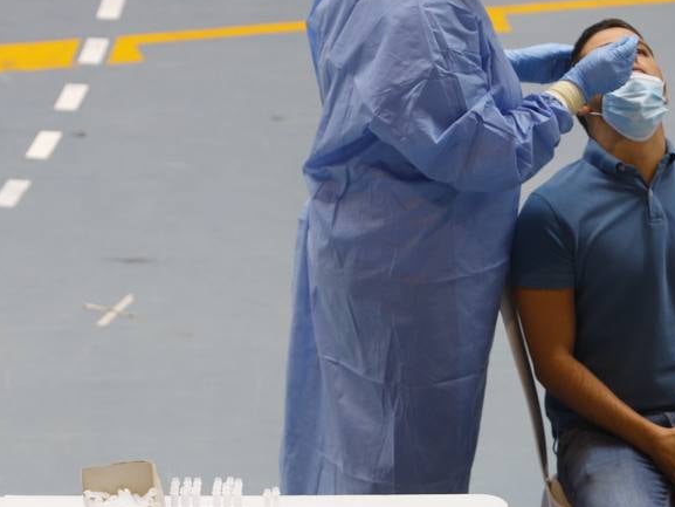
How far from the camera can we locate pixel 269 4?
15.3 meters

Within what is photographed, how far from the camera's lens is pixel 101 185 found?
1329 cm

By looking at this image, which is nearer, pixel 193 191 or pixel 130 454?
pixel 130 454

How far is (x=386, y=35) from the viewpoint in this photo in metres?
8.40

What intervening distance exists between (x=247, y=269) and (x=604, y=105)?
3.78m

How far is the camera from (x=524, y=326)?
8868 millimetres

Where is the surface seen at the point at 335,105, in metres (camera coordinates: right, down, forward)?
(-0.01, -0.33, 8.69)

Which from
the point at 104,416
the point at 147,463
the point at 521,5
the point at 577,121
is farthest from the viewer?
the point at 521,5

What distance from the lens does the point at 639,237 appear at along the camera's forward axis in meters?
8.76

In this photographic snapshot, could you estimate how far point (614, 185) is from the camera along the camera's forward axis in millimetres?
8851

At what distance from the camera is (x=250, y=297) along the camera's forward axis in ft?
40.2

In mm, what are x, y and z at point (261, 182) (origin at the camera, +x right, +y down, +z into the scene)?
(-258, -242, 13328)

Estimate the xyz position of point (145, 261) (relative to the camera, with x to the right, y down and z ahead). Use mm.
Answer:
(-614, 26, 12577)

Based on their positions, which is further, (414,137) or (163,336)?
(163,336)

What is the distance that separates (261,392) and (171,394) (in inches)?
10.4

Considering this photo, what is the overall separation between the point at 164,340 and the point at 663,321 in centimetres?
333

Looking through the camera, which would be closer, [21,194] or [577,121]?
[577,121]

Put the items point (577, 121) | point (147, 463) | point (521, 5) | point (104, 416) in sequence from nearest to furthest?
point (147, 463)
point (577, 121)
point (104, 416)
point (521, 5)

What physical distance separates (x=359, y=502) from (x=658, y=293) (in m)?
1.05

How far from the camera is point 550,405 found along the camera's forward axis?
9149mm

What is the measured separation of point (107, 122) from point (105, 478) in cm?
608

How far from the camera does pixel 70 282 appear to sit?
40.7ft

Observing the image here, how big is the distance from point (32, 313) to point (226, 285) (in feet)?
2.10
